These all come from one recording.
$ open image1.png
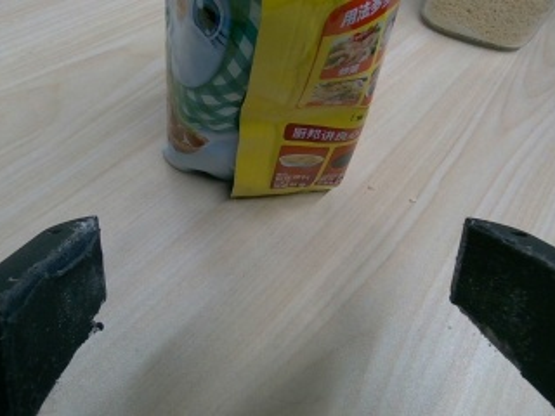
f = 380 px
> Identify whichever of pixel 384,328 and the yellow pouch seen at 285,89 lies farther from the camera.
pixel 384,328
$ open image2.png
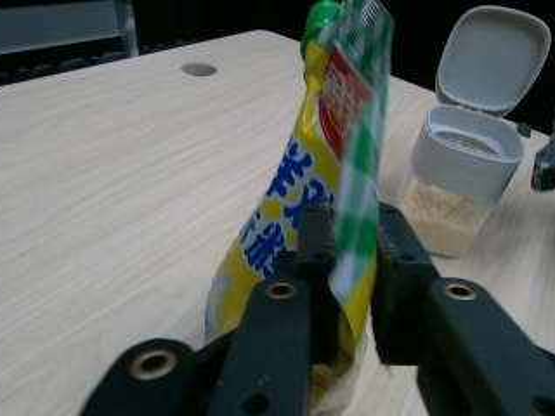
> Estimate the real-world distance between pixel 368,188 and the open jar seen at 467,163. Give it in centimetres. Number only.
21
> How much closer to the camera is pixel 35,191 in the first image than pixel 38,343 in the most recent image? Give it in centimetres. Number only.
8
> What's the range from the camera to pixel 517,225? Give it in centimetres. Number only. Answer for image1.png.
17
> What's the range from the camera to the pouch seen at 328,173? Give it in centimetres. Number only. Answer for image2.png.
11
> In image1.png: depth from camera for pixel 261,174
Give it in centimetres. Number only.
14
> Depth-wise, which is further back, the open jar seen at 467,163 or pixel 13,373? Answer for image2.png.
open jar seen at 467,163
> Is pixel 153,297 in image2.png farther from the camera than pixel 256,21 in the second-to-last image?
yes
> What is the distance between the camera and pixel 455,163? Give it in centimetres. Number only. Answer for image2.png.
26
